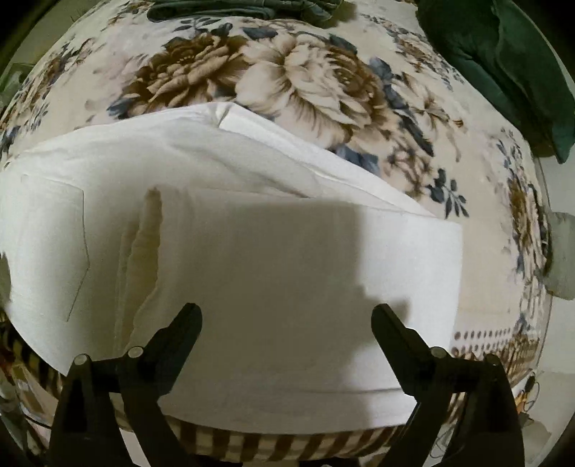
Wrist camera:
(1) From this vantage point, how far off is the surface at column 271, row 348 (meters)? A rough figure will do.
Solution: 0.11 m.
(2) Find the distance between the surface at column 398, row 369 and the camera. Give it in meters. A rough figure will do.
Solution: 0.07 m.
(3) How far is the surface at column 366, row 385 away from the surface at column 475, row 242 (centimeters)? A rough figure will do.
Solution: 23 cm.
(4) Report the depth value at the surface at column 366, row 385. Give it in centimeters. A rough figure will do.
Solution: 11 cm.
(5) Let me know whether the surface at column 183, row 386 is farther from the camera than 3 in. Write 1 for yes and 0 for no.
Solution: 1
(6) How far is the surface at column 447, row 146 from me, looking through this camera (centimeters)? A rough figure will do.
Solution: 22 cm.
